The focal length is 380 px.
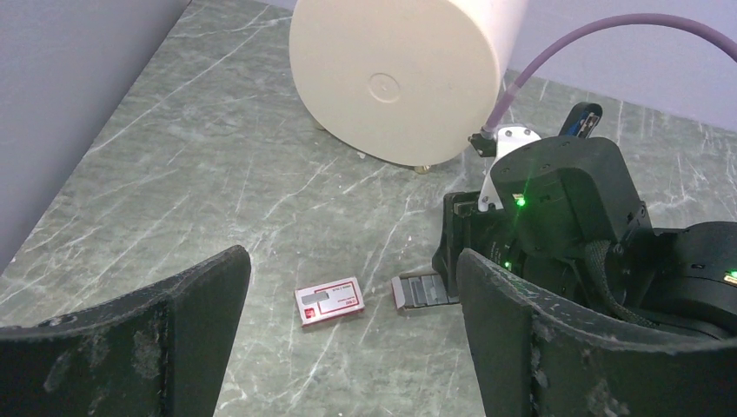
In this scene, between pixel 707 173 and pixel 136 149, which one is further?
pixel 707 173

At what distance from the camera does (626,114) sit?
2.221ft

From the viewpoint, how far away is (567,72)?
26.28 inches

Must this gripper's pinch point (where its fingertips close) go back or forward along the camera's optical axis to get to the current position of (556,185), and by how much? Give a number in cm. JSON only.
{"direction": "forward", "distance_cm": 6.3}

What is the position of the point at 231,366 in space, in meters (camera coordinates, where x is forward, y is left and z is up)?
(0.364, 0.133, -0.152)

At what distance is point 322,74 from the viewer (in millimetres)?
418

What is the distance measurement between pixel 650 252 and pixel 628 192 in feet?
0.142

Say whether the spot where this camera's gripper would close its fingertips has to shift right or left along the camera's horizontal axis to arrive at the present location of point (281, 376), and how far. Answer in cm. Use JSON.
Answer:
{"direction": "left", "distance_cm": 7.9}

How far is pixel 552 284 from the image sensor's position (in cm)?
24.7

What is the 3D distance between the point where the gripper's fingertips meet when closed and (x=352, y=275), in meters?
0.289

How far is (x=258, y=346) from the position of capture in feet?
1.240

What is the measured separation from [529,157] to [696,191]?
577 millimetres

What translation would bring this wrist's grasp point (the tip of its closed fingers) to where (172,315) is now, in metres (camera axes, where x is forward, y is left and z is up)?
(-0.060, 0.041, -0.008)

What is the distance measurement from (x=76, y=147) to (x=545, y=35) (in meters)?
0.696

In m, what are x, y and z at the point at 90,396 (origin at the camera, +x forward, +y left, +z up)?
(0.064, 0.048, -0.032)

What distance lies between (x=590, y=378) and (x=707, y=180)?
78.9 cm

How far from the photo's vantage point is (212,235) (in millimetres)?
424

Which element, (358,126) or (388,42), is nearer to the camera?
(388,42)

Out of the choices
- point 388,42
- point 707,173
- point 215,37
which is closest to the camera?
point 388,42

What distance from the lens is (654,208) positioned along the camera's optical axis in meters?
0.575

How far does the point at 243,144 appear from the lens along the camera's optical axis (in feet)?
1.610

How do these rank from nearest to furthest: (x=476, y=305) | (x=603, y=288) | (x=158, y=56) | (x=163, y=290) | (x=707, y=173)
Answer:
(x=163, y=290), (x=476, y=305), (x=603, y=288), (x=158, y=56), (x=707, y=173)

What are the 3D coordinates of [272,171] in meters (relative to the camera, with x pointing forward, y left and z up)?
(0.479, 0.121, 0.050)

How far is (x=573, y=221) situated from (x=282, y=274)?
0.986 ft

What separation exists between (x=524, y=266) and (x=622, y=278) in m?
0.065

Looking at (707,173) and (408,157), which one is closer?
(408,157)

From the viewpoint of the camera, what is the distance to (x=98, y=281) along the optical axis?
0.379m
